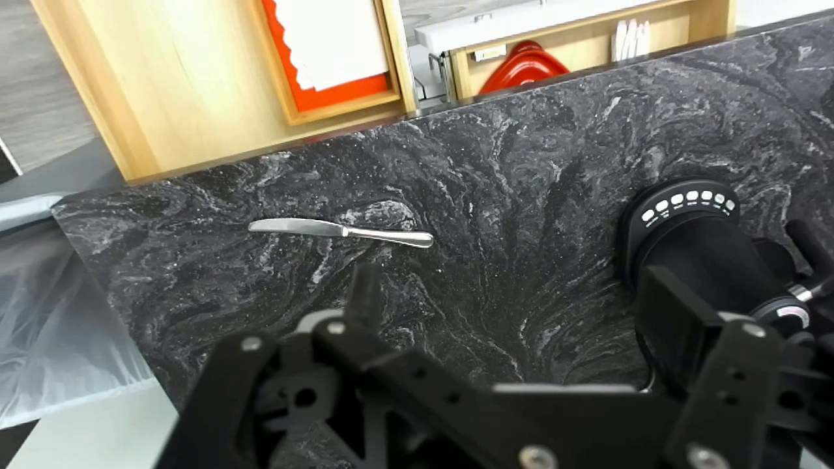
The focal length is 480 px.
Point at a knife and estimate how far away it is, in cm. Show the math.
Pixel: (276, 225)
Opposite edges: (252, 222), (433, 240)
Size in the image = √((433 − 252)² + (240 − 222)²) = 182 px
Real size ≈ 22.7 cm
Distance from the camera = focal length × real size / size in the image = 480 × 22.7 / 182 = 59.9 cm
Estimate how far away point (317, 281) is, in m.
0.63
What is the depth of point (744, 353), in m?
0.10
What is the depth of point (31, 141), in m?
1.29
